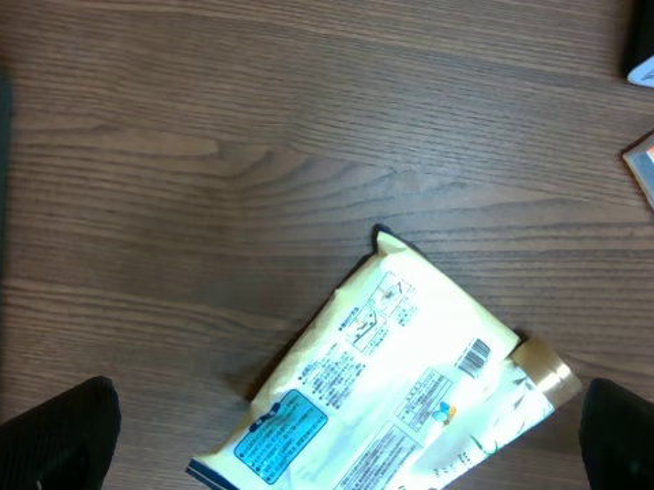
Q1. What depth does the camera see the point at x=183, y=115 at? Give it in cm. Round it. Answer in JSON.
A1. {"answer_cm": 33}

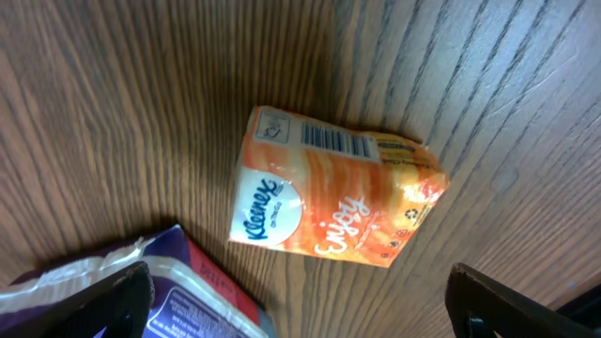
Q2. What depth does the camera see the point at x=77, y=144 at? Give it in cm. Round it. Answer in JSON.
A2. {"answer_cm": 13}

